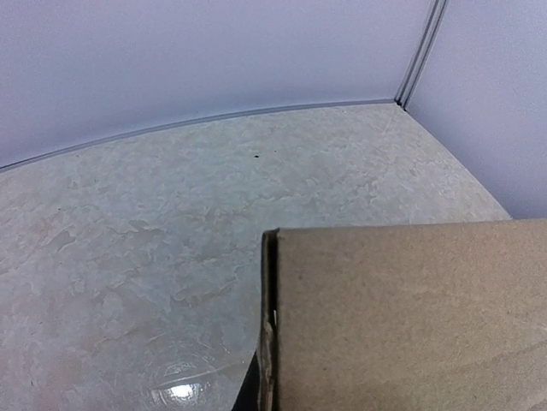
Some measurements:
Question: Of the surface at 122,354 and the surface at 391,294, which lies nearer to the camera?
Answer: the surface at 391,294

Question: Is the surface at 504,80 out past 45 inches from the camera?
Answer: nope

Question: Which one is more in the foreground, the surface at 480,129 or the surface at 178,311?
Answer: the surface at 178,311

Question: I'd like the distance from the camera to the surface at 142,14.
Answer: 14.7 inches

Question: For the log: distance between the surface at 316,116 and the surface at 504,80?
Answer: 17.7 inches

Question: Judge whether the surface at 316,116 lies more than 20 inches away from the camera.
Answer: yep

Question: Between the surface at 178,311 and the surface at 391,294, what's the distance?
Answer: 11.7 inches

